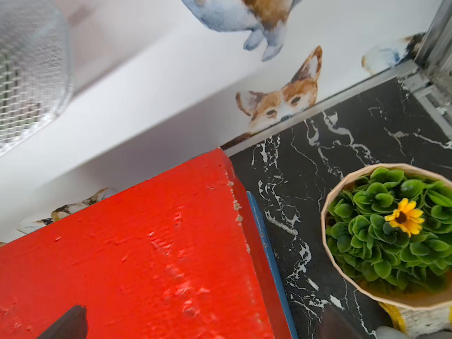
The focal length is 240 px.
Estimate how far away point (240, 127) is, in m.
0.471
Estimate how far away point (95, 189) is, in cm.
54.1
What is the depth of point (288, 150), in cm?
43.8
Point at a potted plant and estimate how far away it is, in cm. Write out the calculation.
Location: (402, 226)
Opposite edges: (384, 302), (426, 171)
Size in the image = √((426 − 384)² + (302 − 171)²) = 138 px
Real size ≈ 13.8 cm
Distance = focal length × real size / size in the image = 240 × 13.8 / 138 = 24.0 cm
